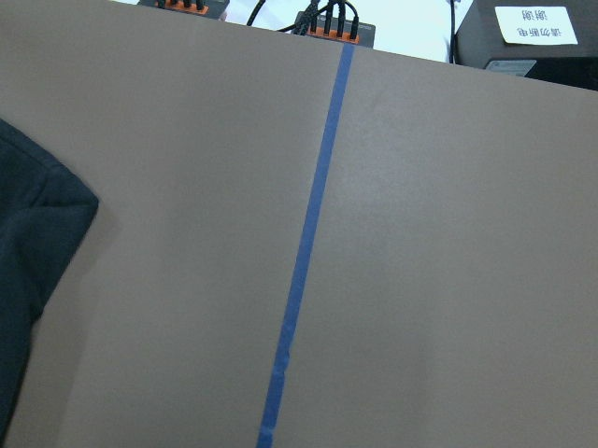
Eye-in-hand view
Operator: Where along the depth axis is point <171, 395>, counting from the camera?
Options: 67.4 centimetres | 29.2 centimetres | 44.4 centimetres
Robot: 29.2 centimetres
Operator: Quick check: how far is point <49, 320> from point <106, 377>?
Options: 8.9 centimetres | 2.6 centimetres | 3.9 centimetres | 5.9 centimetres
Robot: 5.9 centimetres
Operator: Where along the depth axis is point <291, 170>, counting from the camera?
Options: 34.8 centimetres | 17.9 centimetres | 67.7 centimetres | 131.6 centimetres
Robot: 34.8 centimetres
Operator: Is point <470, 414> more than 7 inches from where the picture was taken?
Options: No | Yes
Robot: Yes
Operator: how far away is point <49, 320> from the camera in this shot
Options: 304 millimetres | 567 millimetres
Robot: 304 millimetres
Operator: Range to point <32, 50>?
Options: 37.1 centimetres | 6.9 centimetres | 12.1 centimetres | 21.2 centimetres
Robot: 37.1 centimetres
